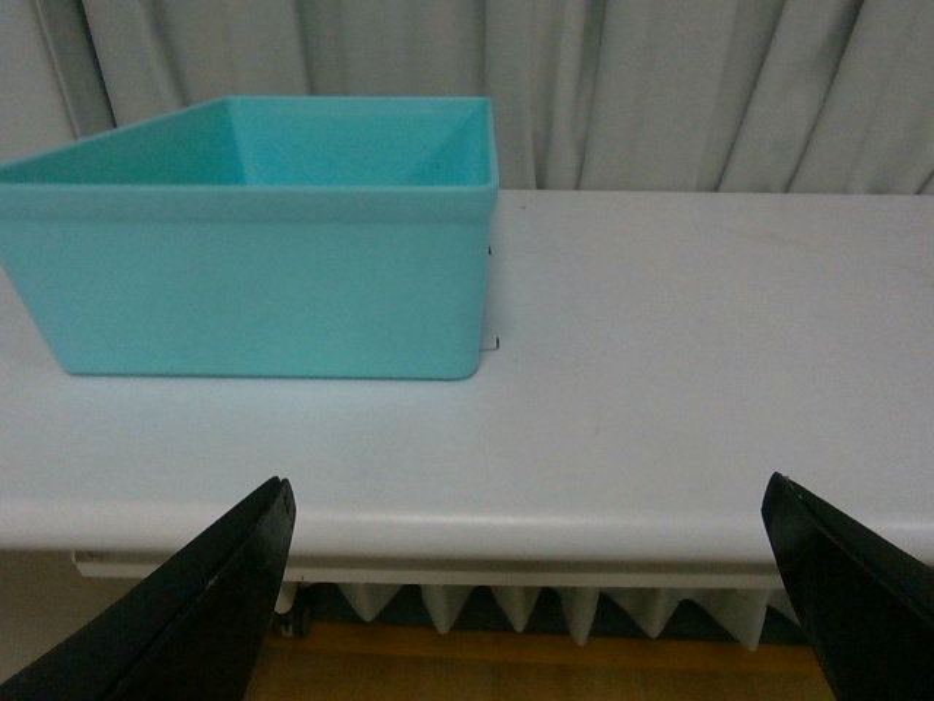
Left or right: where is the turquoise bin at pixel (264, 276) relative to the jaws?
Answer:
Left.
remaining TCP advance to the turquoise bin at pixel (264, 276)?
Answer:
0.199 m.
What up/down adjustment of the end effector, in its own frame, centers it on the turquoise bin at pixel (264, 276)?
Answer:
Down 0.042 m.
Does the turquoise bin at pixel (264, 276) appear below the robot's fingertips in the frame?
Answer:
No.
